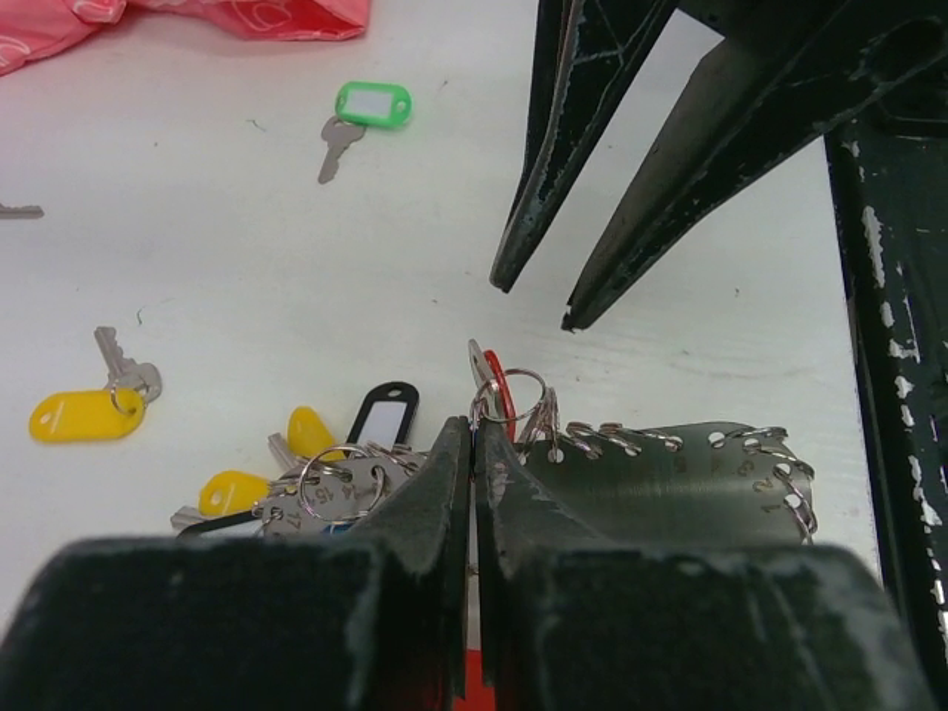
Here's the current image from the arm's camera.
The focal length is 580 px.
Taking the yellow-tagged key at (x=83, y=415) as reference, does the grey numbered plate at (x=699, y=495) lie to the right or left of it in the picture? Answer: Right.
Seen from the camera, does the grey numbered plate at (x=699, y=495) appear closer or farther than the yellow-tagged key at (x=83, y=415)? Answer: Closer.
